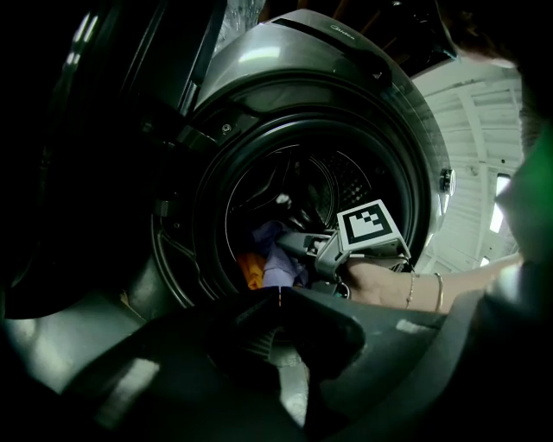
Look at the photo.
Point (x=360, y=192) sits 423 mm from the camera.
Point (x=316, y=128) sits 132 mm from the camera.
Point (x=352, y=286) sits 140 mm from the camera.
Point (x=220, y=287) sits 193 mm from the camera.
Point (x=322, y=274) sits 154 mm from the camera.
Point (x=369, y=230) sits 135 mm from the camera.
